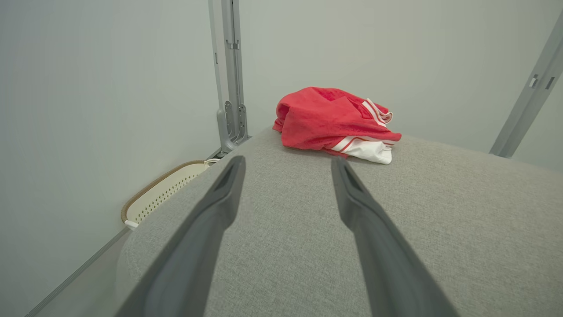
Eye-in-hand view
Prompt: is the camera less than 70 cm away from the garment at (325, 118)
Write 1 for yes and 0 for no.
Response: 1

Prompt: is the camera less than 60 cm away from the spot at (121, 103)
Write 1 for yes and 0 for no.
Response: 1

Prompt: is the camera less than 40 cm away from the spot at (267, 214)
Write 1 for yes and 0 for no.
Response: 1

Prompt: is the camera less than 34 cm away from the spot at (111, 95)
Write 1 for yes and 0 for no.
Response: 0

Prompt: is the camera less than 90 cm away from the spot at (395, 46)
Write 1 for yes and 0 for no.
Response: 1

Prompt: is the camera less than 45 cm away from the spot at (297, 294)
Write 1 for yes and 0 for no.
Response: 1

